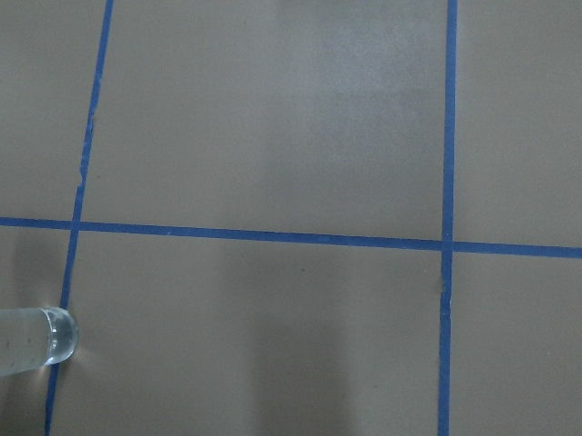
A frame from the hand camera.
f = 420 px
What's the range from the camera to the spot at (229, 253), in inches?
The spot at (229, 253) sits about 17.6 inches away.
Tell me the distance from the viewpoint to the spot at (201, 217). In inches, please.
I'd estimate 18.0 inches.
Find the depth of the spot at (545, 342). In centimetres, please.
It's roughly 39.1 centimetres from the lens.
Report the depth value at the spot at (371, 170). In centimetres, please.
I'd estimate 43.7 centimetres.
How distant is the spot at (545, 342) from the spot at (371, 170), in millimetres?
Roughly 230 millimetres.
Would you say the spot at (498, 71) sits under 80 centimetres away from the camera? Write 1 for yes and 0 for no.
1
